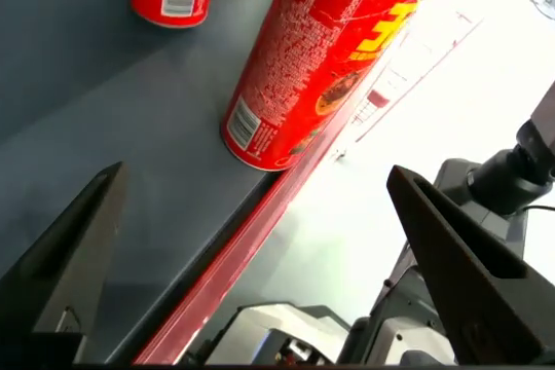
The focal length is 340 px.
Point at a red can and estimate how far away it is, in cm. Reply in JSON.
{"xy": [325, 37], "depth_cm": 16.1}
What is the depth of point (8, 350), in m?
0.061
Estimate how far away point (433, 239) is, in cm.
9.6
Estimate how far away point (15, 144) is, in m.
0.206
